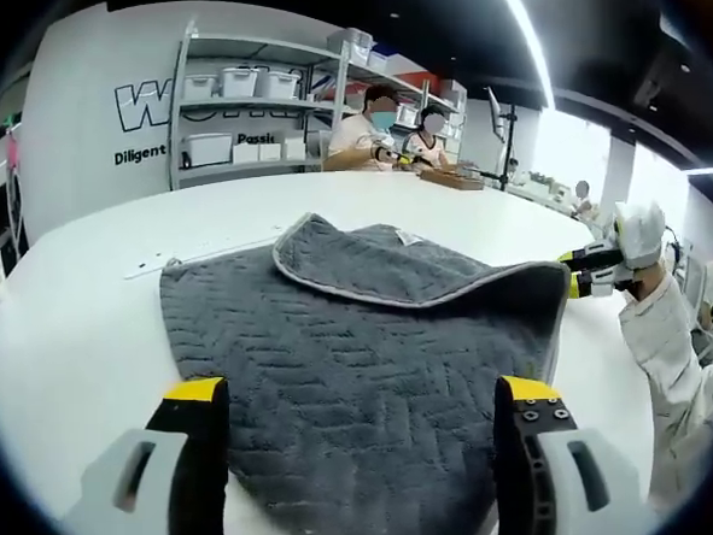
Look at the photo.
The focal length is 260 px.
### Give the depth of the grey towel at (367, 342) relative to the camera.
7.5 inches.

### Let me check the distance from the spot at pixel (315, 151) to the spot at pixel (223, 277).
111.0 inches.

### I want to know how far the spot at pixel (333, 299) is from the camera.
9.2 inches.

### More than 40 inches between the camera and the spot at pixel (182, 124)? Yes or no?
Yes.

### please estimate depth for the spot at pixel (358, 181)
36.9 inches.

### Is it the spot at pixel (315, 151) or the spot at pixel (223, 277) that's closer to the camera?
The spot at pixel (223, 277).

